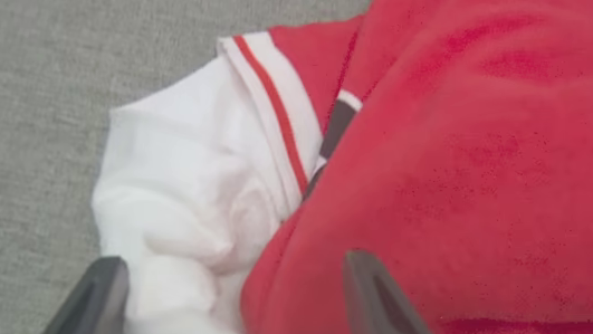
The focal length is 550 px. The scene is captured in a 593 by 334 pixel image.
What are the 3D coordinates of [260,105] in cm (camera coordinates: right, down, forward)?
(-1.1, -1.8, 16.5)

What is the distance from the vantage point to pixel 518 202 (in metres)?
0.116

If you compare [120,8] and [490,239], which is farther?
[120,8]

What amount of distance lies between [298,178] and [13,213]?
7.8 cm

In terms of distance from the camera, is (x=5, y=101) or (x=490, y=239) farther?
(x=5, y=101)

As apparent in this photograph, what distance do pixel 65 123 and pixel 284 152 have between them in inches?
2.53

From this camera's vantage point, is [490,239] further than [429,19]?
No

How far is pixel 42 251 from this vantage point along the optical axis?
13.9cm

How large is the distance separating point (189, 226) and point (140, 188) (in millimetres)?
16

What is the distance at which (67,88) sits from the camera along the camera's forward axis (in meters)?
0.165

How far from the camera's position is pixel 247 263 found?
0.445ft

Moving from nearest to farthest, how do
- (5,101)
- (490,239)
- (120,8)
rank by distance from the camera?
(490,239), (5,101), (120,8)

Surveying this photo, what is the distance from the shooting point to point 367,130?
15.2 cm

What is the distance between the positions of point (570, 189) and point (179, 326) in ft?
0.272

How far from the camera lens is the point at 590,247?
112 mm

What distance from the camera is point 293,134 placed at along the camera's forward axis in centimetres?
16.4

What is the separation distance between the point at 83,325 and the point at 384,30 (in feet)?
0.471

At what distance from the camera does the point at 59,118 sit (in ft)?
0.523

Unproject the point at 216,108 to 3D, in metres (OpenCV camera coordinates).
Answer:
(-0.023, -0.016, 0.159)

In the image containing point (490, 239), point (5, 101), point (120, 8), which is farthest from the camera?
point (120, 8)

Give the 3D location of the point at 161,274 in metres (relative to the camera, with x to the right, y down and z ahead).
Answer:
(-0.028, 0.022, 0.111)

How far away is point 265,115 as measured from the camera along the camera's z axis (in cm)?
16.4

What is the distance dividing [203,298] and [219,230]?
0.023m
